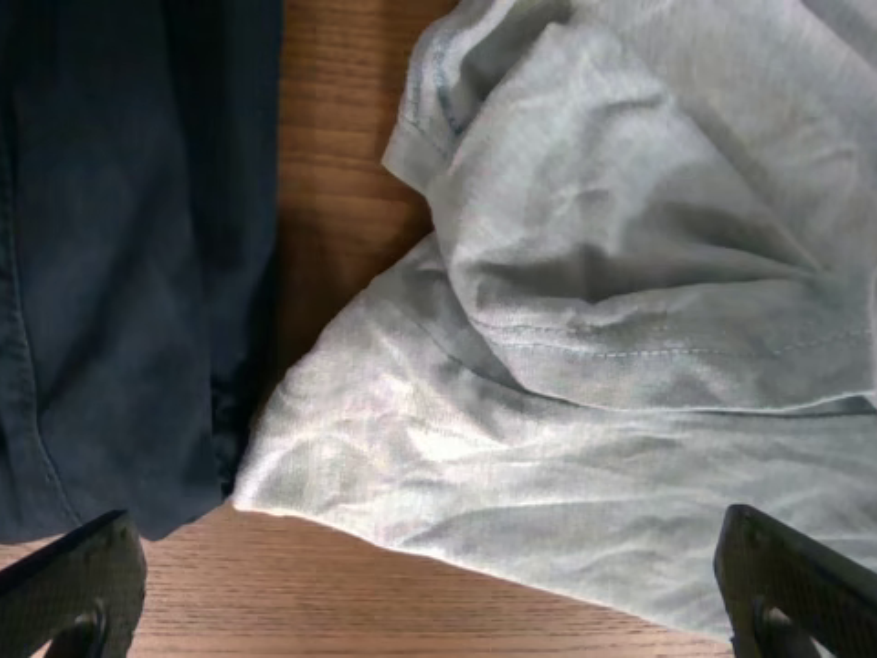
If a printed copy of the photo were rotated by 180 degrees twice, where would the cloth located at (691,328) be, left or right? right
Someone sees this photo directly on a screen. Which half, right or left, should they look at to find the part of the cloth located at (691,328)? right
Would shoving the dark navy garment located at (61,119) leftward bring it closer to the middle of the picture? no
